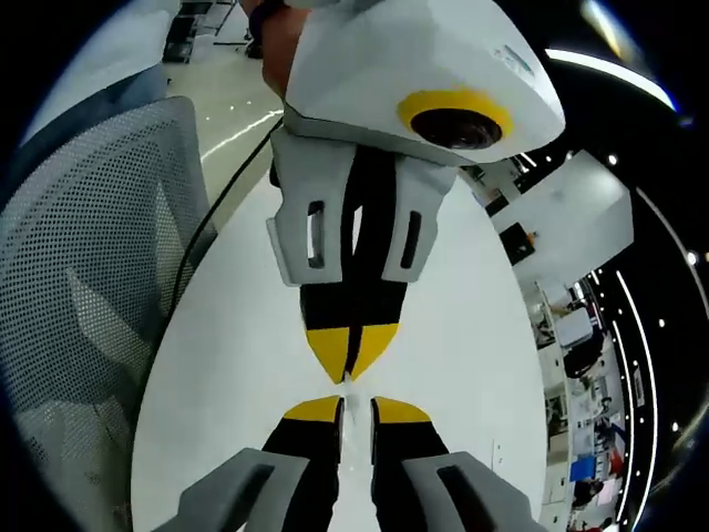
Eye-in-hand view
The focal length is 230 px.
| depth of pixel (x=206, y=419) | 14.8 cm |
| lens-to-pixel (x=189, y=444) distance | 12.6 cm |
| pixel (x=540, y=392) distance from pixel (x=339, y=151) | 107.6 cm |
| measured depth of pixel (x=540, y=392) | 65.9 cm |
